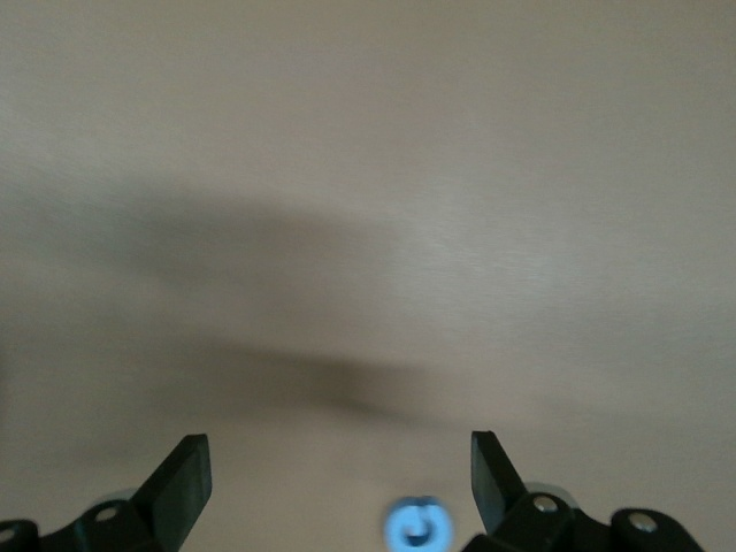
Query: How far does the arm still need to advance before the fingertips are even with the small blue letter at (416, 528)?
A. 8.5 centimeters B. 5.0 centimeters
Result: B.
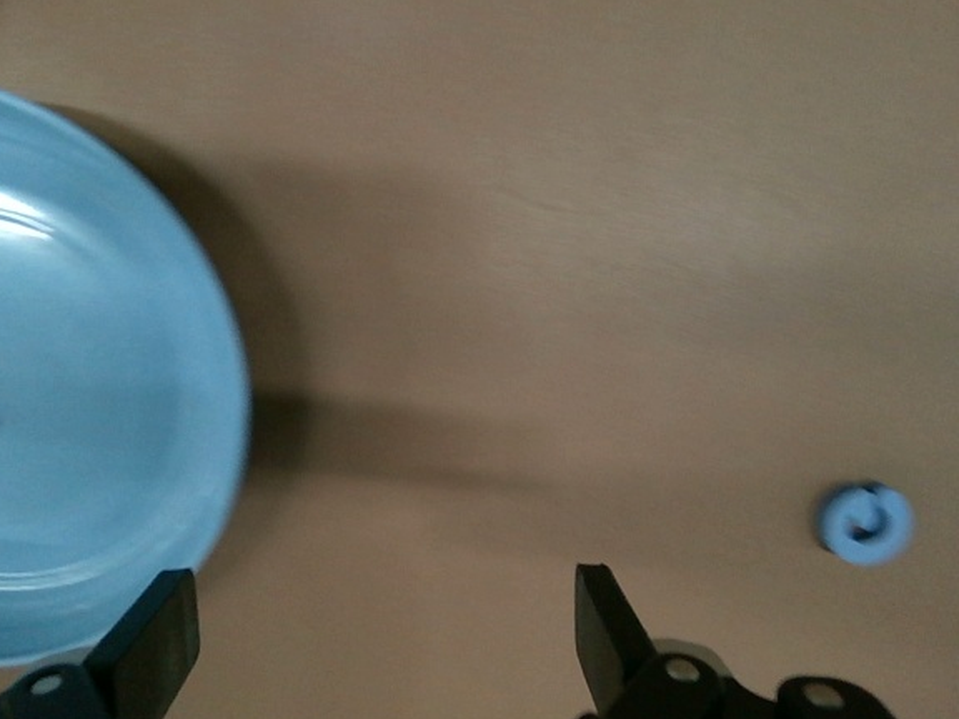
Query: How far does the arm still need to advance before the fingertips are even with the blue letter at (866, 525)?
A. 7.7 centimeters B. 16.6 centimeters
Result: A.
